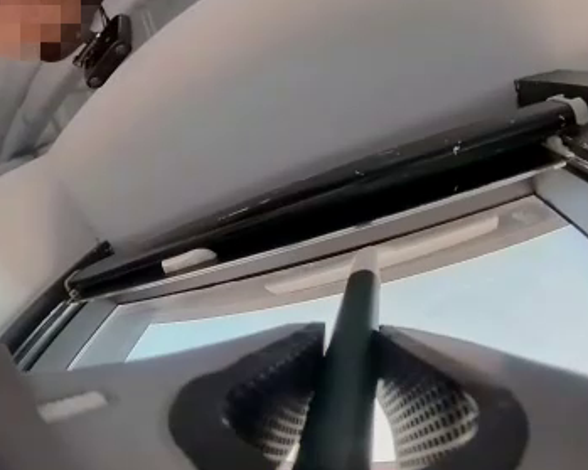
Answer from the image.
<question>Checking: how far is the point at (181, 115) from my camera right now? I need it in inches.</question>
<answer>12.1</answer>
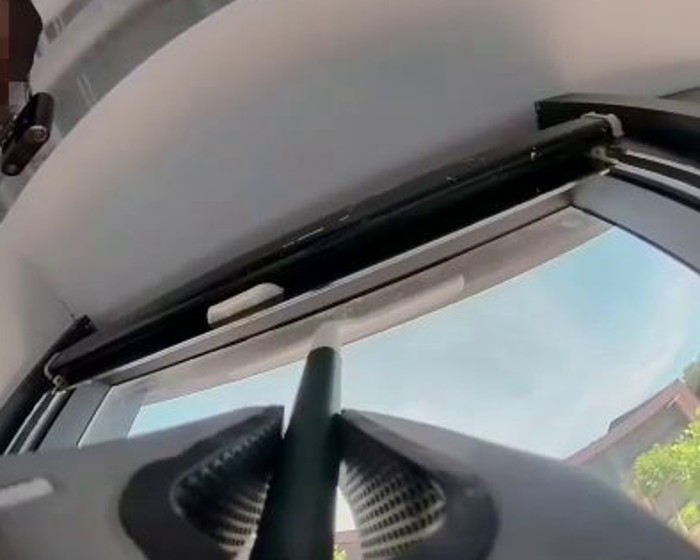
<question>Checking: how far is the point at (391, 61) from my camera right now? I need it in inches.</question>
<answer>9.3</answer>
